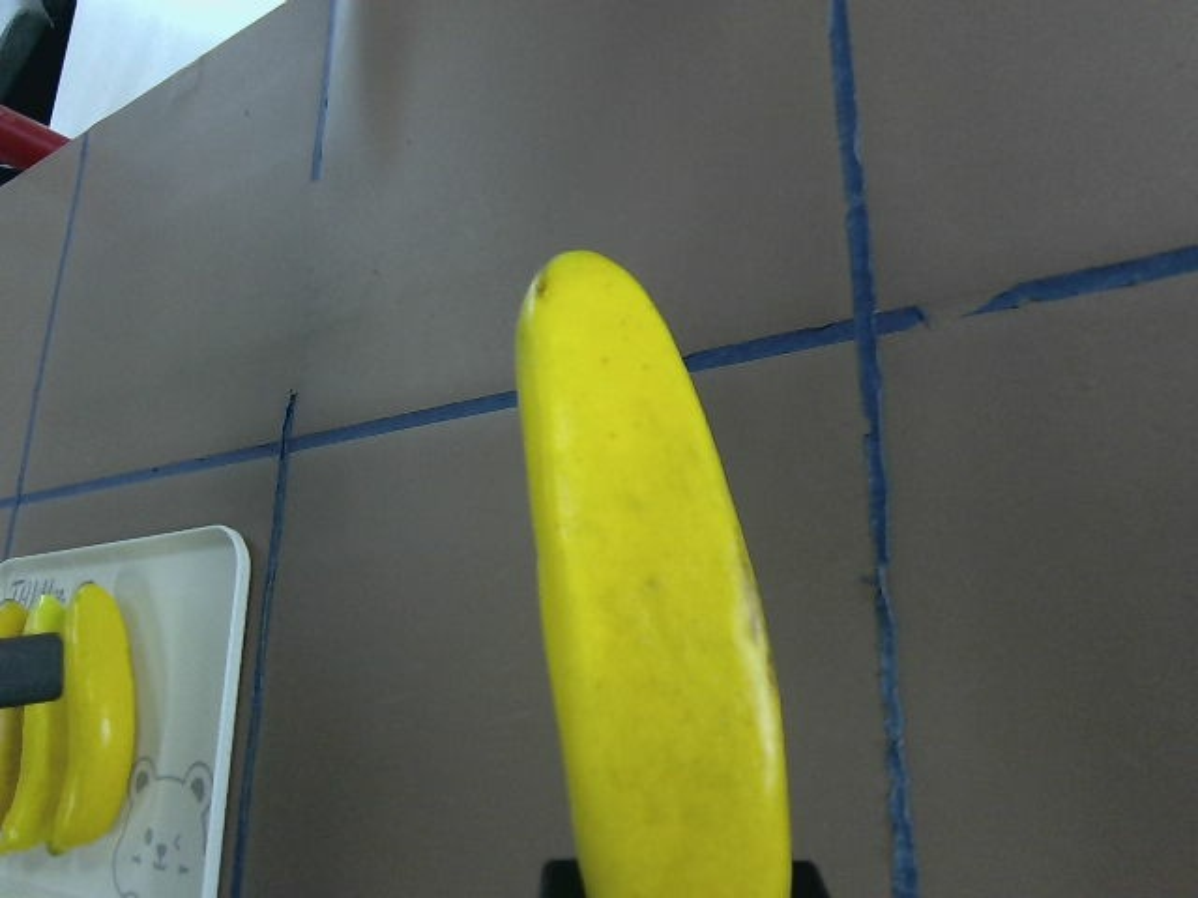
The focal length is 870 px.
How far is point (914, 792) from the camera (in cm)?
32.5
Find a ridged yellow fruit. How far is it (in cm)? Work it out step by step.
Pixel: (650, 607)
Opposite edges: (541, 595), (750, 563)
Size in pixels = √((750 − 541)² + (595 − 563)²) = 211 px
Actual size ≈ 3.1 cm
Distance from the camera = focal length × actual size ÷ size in pixels = 870 × 3.1 ÷ 211 = 12.8 cm
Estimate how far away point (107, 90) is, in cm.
113.9
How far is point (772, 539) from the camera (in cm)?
37.9
